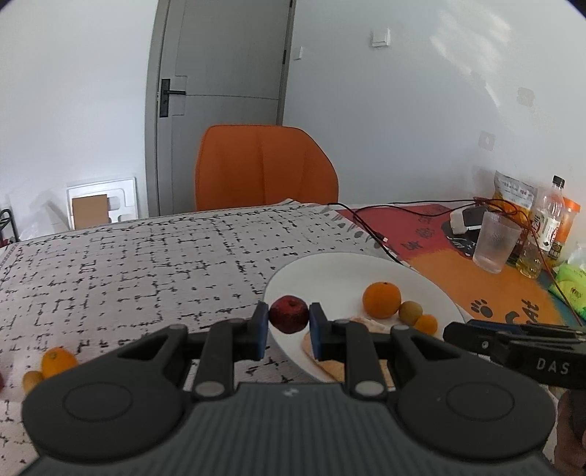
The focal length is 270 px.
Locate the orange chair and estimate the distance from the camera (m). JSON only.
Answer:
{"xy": [264, 165], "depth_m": 0.817}

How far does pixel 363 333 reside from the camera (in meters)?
0.09

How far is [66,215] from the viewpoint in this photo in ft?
4.11

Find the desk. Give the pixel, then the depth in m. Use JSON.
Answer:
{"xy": [147, 256], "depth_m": 0.339}

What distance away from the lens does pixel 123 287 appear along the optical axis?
0.892ft

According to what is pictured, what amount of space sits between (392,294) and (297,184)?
643 millimetres

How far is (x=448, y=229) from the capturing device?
0.60 m

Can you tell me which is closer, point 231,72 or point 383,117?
point 383,117

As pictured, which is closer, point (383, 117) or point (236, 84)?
point (383, 117)

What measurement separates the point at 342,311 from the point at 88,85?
1697mm

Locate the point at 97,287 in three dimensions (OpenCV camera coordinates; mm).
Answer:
(-233, 51, 266)

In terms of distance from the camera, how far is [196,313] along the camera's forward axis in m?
0.26

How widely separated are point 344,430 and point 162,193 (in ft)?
5.67

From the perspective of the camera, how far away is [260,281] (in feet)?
1.06

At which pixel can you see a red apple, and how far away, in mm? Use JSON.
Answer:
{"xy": [289, 314], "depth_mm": 136}

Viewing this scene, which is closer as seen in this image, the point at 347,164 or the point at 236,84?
the point at 347,164

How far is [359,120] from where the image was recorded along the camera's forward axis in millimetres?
1100

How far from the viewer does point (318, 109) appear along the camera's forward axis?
1351mm

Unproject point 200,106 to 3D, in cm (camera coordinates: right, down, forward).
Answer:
(-53.7, -82.3, 141.1)

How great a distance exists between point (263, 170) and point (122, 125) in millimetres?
1074
